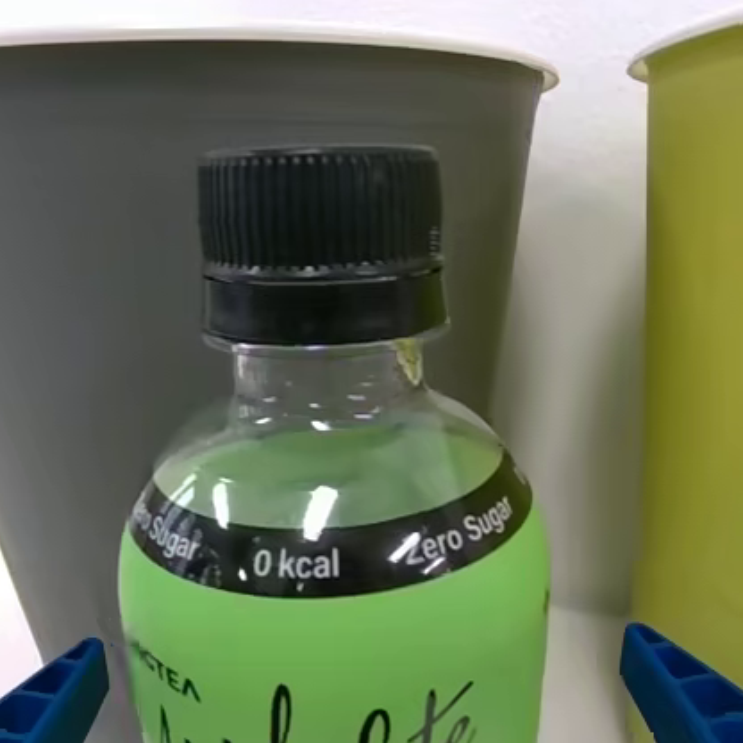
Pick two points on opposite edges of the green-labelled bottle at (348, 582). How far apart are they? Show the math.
True size ≈ 5.6 cm
Endpoints: (120, 582), (547, 582)
Apparent size = 547 - 120 = 427 px
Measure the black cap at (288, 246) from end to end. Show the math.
True size ≈ 2.8 cm
Endpoints: (205, 250), (438, 241)
Apparent size = sqrt((438 - 205)^2 + (250 - 241)^2) = 233 px
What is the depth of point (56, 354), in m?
0.149
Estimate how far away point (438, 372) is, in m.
0.182
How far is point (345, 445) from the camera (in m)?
0.085
